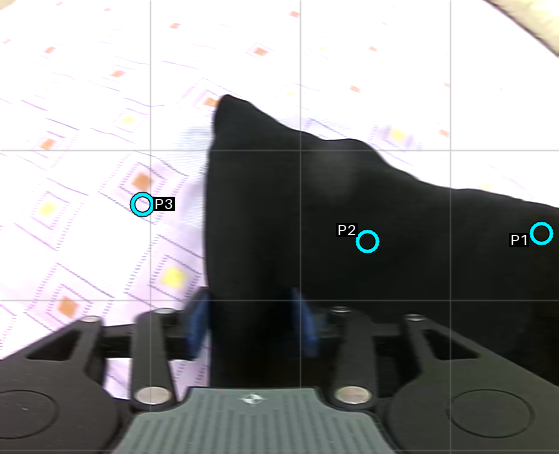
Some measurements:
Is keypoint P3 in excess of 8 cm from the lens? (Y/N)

Y

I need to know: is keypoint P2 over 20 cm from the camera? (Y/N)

N

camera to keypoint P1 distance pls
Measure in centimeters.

Keypoint P1 sits about 15.4 cm away.

